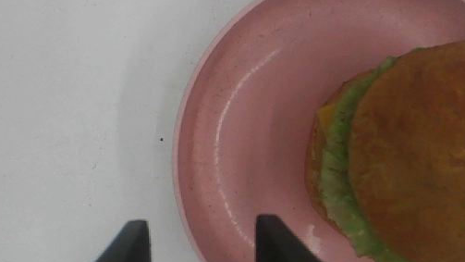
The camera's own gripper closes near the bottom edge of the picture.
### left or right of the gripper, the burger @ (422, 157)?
right

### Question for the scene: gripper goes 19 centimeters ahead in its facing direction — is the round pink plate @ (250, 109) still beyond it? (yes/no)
no

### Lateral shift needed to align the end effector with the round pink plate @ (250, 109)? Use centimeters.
3.5 centimeters right

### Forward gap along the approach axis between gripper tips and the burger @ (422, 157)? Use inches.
2.7 inches

